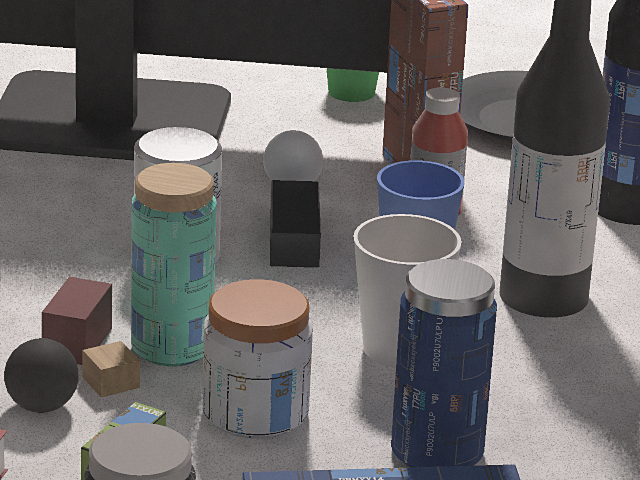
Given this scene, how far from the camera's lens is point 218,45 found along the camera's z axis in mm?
2223

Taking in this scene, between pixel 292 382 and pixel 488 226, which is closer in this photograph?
pixel 292 382

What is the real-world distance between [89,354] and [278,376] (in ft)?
0.553

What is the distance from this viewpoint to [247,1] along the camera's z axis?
7.215 feet

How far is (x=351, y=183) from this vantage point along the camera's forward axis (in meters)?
2.175

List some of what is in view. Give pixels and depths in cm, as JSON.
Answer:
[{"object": "jar", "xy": [172, 262], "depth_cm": 182.1}]

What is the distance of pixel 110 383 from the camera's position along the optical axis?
1824mm

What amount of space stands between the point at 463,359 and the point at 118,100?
0.646 m

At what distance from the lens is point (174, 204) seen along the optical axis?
1800 millimetres

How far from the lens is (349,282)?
2.006 metres

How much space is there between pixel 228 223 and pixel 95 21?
25.0cm

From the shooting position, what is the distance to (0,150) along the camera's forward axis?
220.6cm

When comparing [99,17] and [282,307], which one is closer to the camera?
[282,307]

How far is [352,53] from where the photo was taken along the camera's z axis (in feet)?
7.260

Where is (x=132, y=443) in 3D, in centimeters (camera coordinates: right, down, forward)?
(-11.9, 12.9, 149.2)

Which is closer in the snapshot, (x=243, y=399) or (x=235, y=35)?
(x=243, y=399)

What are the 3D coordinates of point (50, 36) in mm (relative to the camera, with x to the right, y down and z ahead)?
(-256, -193, 2235)

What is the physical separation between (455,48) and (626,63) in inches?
6.17
